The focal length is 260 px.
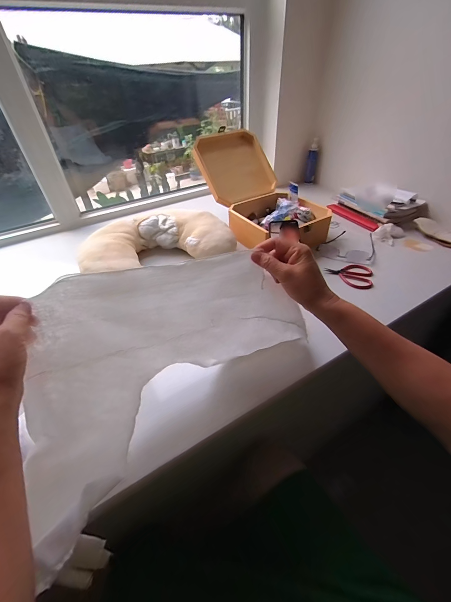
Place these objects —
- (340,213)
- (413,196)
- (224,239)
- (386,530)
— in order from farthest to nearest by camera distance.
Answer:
(340,213) → (413,196) → (224,239) → (386,530)

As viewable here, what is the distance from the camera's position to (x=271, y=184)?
939 millimetres

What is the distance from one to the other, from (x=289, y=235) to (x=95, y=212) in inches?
28.03

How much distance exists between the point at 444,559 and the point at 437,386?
1.191 feet

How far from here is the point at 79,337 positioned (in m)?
0.35

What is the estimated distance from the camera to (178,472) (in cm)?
54.8

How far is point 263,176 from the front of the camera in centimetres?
93.8

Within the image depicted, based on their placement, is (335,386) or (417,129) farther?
(417,129)

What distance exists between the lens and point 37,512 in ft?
0.95

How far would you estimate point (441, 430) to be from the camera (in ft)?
1.01

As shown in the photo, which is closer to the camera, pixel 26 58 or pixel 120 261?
pixel 120 261

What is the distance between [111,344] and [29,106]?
790 millimetres

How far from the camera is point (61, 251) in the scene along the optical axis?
1.15 m

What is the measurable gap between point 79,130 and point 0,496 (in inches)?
67.96

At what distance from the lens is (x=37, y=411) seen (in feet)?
1.07

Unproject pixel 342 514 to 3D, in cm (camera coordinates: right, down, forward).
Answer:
(23.0, 41.9, 51.5)

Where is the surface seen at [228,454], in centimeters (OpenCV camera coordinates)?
(0.7, 34.3, 58.5)

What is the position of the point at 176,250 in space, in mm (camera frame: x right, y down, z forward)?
(-142, -146, 764)

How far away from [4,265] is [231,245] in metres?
0.98

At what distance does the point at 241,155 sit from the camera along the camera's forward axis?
3.065ft

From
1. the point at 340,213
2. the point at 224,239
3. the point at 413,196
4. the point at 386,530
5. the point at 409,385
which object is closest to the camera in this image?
the point at 409,385

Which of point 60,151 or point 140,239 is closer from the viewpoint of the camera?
point 140,239

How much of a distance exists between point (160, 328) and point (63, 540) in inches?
9.67
